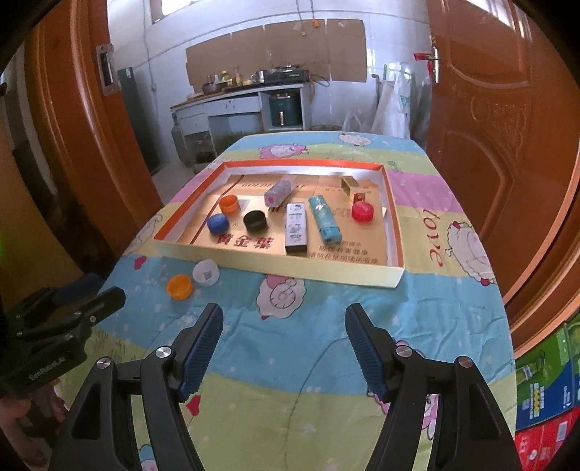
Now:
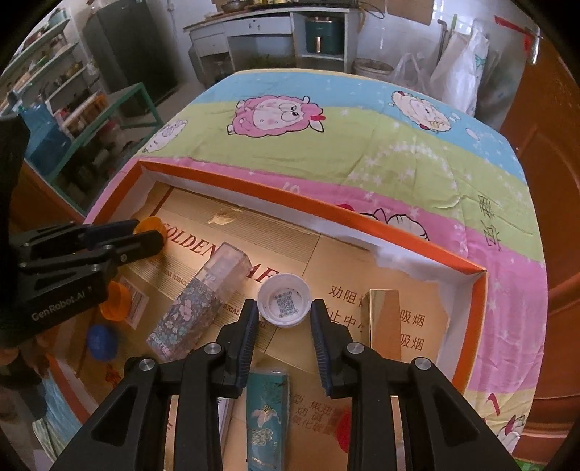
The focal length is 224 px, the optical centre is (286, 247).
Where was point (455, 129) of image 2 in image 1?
[374, 143]
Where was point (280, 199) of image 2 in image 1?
[302, 163]
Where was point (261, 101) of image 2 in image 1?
[272, 147]
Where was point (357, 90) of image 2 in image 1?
[319, 137]
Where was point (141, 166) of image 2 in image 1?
[225, 165]
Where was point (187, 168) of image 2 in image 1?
[259, 160]
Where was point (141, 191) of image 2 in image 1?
[224, 177]
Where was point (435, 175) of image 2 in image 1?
[362, 158]
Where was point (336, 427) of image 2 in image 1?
[350, 214]
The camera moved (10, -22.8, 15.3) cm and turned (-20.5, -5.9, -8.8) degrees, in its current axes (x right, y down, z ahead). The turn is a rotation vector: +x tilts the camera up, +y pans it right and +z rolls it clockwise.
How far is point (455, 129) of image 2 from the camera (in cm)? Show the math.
Same point in image 1: (374, 143)
Lens distortion: too large to triangulate
Depth ≈ 20.4 cm
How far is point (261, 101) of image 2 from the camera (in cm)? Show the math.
Same point in image 1: (272, 147)
Lens distortion: too large to triangulate
Depth ≈ 25.3 cm
